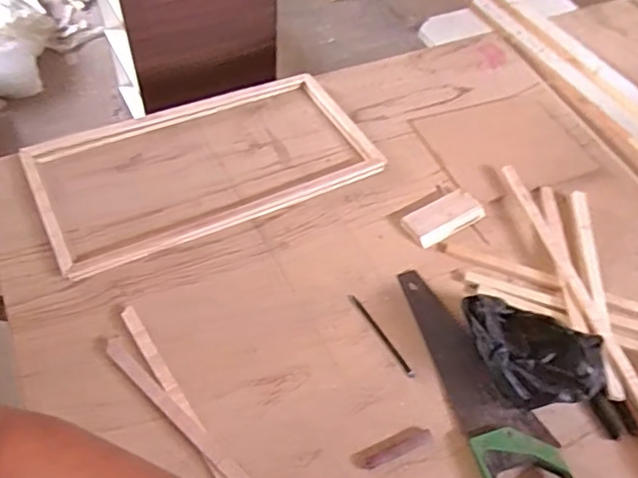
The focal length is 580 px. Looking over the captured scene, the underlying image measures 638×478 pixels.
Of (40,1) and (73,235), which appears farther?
(40,1)

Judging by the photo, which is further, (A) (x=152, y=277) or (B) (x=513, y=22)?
(B) (x=513, y=22)

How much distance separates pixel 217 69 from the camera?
5.961ft

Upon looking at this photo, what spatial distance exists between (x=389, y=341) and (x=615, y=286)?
1.410 ft

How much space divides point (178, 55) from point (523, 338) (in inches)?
51.45

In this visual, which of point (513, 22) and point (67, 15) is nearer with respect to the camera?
point (513, 22)

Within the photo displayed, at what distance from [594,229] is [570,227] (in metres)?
0.076

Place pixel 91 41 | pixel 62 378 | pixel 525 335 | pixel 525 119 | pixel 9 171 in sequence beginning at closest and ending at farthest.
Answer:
pixel 62 378, pixel 525 335, pixel 9 171, pixel 525 119, pixel 91 41

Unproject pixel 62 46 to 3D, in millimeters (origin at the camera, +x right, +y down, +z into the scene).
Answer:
(-1020, -765, 2295)

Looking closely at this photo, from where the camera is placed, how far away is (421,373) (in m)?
0.886

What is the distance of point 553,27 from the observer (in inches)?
57.02

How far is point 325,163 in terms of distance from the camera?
3.766 ft

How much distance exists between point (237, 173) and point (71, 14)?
1768 millimetres

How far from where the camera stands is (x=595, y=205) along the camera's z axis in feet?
3.728

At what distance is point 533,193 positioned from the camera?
1.128m

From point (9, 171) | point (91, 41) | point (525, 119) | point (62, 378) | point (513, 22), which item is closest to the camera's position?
point (62, 378)

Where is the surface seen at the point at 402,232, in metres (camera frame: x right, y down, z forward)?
(0.152, -0.013, 1.055)

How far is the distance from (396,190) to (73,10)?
6.448ft

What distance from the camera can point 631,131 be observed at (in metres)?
1.222

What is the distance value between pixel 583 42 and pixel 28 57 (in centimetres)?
190.7

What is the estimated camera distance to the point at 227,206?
1.059 m

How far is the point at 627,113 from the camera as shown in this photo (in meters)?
1.251

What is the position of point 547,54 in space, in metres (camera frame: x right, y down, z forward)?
(0.552, -0.446, 1.391)
